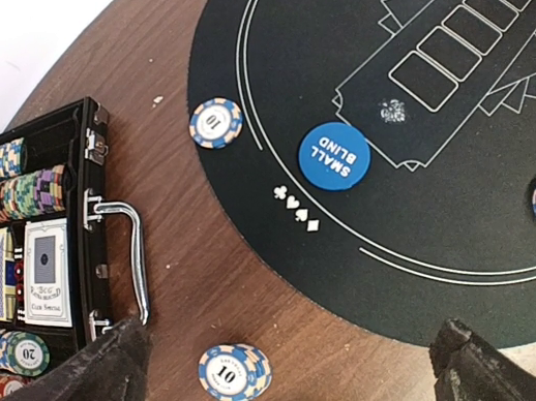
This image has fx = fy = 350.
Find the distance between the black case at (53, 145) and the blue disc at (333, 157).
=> 26.7 cm
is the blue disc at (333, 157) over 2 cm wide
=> yes
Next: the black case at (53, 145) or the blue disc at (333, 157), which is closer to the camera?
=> the blue disc
